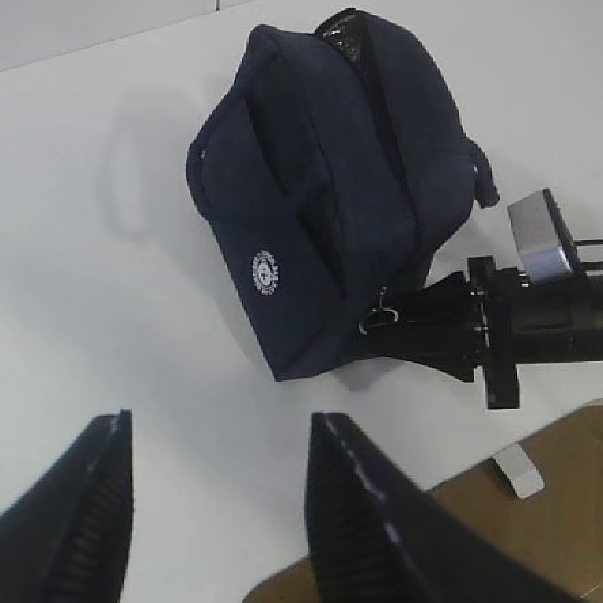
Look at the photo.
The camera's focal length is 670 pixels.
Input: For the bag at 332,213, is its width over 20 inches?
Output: no
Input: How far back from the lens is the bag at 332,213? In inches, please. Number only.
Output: 17.1
